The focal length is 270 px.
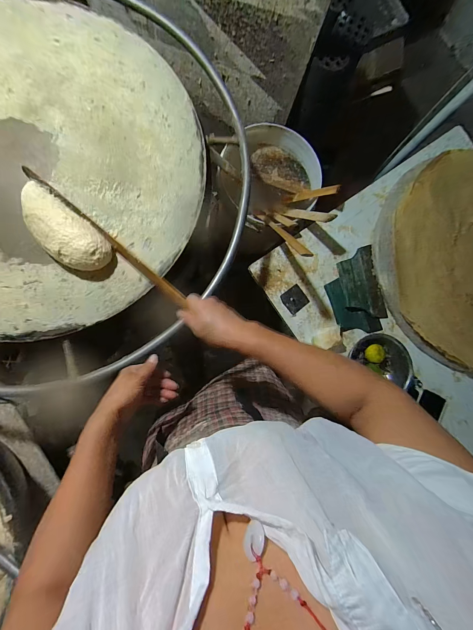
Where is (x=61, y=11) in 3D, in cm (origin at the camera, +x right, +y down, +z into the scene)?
(-33.0, -57.2, 51.7)

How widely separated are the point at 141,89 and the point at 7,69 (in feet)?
0.774

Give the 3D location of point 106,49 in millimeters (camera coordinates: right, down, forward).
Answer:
(-247, -505, 522)

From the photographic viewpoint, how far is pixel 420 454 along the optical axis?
245mm

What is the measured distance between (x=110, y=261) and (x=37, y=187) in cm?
16.5

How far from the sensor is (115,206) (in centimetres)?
49.8

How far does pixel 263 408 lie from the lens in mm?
581

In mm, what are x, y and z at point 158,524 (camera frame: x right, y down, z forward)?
(-65, 174, 228)

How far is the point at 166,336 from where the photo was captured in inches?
19.67

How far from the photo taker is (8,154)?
485mm

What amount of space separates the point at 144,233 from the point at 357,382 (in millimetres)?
426

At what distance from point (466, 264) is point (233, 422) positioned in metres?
0.835

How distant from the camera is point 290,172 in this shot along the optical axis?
0.817 meters

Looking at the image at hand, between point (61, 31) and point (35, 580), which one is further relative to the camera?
point (61, 31)

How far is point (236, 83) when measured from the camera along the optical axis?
2.613 feet

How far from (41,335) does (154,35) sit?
84.0 cm

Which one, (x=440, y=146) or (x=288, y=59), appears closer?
(x=288, y=59)

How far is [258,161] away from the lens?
31.90 inches

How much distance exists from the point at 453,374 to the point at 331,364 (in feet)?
1.970

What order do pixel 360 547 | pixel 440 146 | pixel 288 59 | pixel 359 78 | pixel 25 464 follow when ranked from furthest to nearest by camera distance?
1. pixel 359 78
2. pixel 440 146
3. pixel 288 59
4. pixel 25 464
5. pixel 360 547

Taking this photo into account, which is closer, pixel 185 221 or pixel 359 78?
pixel 185 221

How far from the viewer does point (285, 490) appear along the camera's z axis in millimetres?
228

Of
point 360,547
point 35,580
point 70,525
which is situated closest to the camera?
point 360,547
